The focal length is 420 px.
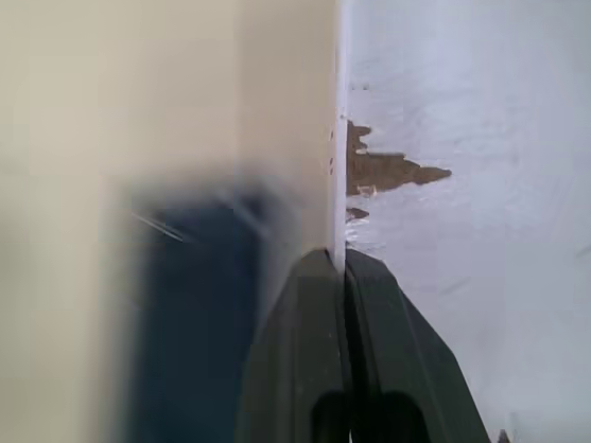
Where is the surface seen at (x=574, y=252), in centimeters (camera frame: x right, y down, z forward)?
(9.0, 1.0, 13.4)

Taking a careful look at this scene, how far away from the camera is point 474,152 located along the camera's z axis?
5.44 inches

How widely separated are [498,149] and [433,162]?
0.023 meters

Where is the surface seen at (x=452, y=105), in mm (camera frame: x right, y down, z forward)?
(53, -39, 140)

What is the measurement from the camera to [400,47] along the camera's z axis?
143 mm

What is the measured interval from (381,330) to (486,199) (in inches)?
3.48

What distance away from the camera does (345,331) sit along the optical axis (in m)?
0.070

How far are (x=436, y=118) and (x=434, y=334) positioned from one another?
0.303 feet

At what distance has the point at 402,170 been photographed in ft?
0.443

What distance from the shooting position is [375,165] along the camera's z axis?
0.135m

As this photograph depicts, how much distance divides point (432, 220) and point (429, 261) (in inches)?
0.51

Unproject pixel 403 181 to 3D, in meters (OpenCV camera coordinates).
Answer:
(0.035, -0.013, 0.134)

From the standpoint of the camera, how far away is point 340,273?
81 millimetres

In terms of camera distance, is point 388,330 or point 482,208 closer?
point 388,330

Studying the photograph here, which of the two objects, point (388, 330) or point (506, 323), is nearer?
point (388, 330)

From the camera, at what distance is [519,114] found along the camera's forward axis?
0.140m

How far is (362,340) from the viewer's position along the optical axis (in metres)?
0.065

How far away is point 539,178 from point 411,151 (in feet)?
0.145

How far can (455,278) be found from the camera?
132 millimetres
